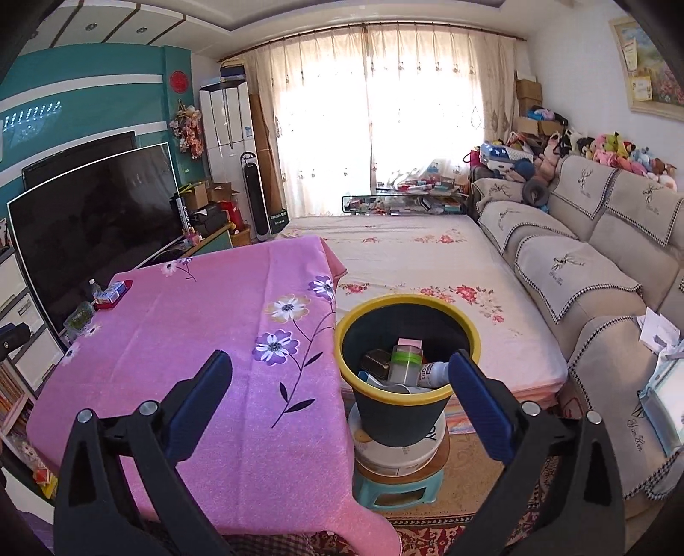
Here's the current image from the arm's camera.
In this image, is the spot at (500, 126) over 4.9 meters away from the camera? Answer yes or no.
No.
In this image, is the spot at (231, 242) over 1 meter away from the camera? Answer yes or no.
Yes.
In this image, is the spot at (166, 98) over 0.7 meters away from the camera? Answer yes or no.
Yes.
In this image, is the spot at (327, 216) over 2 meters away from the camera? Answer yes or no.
Yes.
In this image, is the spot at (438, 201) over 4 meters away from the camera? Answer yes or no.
No.
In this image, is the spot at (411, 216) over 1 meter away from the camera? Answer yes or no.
Yes.
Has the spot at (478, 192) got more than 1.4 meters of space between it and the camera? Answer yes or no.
Yes.
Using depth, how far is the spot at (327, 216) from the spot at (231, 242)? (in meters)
1.01
